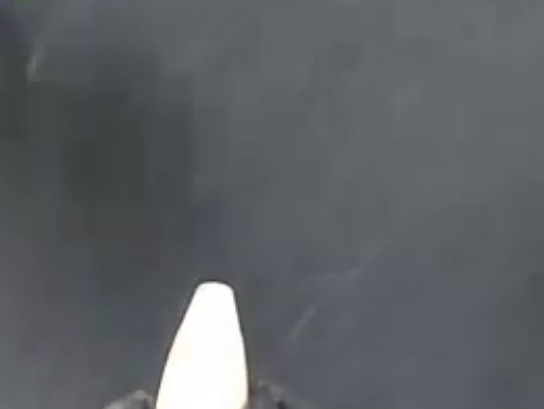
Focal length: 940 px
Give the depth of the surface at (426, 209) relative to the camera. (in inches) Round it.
approx. 8 inches
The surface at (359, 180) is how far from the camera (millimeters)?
approx. 220 millimeters
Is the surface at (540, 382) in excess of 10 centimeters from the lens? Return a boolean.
true
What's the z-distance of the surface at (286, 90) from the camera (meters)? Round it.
approx. 0.22 meters
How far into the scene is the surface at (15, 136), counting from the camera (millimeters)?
approx. 237 millimeters
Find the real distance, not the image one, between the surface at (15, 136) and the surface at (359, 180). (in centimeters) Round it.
approx. 9 centimeters
